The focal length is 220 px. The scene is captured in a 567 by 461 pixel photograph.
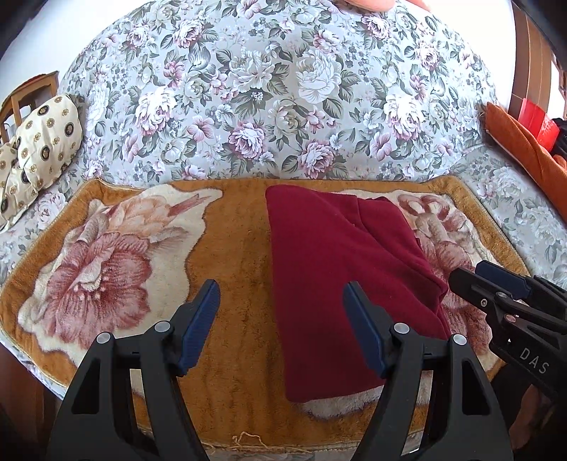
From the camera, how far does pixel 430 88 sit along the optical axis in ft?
1.213

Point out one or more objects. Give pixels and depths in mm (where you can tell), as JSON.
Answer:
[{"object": "plush flowered mat", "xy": [241, 270], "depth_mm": 277}, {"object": "red garment", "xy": [340, 284]}]

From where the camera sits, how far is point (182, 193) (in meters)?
0.419

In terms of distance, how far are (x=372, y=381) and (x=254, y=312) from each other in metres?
0.148

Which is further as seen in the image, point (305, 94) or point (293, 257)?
point (305, 94)

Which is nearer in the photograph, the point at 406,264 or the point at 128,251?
the point at 406,264

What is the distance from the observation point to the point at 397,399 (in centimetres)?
4.1

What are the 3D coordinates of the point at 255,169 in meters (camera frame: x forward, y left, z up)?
(0.459, 0.056, 0.135)

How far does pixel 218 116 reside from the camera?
0.408 m

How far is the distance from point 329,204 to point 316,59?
1.200 ft

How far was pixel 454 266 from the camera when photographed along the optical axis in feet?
0.847

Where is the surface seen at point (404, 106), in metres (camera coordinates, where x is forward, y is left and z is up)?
(0.400, -0.298, 0.301)

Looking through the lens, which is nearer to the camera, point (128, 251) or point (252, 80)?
point (128, 251)

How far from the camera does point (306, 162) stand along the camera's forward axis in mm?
451

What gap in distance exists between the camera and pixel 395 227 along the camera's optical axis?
9.24 inches

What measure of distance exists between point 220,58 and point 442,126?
56.5 centimetres

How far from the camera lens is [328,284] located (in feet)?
0.613

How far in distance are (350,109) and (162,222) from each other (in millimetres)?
448
